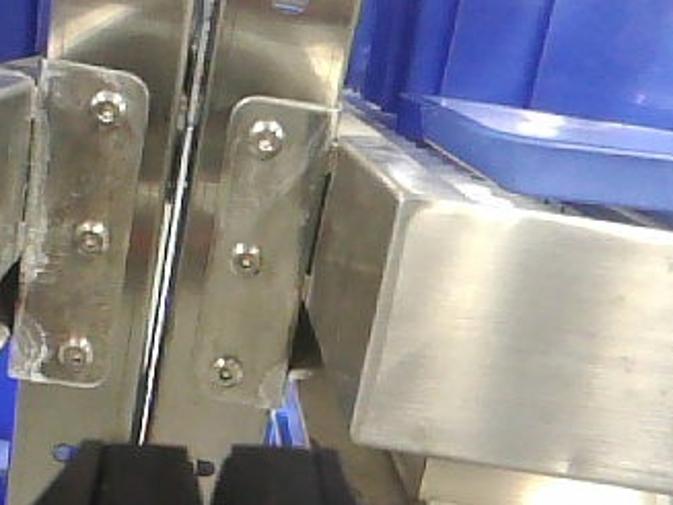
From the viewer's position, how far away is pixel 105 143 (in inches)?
13.95

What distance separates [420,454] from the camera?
268 mm

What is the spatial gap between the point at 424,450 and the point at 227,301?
136mm

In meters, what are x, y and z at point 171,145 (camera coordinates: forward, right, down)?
(0.361, -0.058, -0.038)

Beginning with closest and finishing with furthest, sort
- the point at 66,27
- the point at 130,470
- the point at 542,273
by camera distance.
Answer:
1. the point at 130,470
2. the point at 542,273
3. the point at 66,27

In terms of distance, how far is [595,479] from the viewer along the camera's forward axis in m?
0.273

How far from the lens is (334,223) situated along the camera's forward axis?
1.128ft

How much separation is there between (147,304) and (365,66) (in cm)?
46.2

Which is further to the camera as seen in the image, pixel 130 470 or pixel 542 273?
pixel 542 273

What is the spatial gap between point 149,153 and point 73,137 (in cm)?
2.8

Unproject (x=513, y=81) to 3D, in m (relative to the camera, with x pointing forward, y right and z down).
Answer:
(0.755, 0.123, -0.120)

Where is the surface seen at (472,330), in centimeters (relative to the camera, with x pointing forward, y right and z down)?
(26.0, 3.3, 2.0)

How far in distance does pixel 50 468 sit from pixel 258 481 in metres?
0.326

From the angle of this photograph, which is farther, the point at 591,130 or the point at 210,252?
the point at 591,130

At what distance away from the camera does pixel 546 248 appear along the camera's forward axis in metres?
0.256

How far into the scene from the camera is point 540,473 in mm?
273

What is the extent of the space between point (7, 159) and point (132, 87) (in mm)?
62

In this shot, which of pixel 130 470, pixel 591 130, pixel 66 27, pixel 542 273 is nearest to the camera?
pixel 130 470

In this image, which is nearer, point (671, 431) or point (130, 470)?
point (130, 470)

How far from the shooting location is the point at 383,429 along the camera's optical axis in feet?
0.850

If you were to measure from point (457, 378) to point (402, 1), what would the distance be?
55.8 cm

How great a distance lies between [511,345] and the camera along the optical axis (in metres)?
0.262

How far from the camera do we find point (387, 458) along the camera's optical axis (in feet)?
1.084
